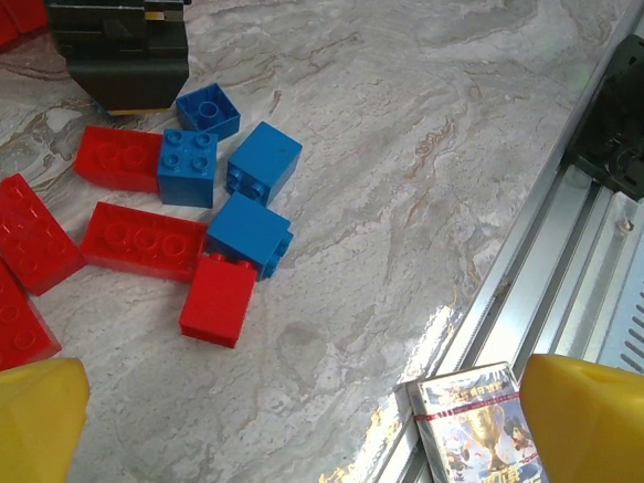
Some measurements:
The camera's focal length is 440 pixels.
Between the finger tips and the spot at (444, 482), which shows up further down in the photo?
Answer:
the spot at (444, 482)
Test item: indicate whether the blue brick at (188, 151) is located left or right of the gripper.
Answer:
left
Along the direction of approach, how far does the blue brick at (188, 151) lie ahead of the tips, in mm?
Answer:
175
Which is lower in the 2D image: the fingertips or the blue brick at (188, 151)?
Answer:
the fingertips
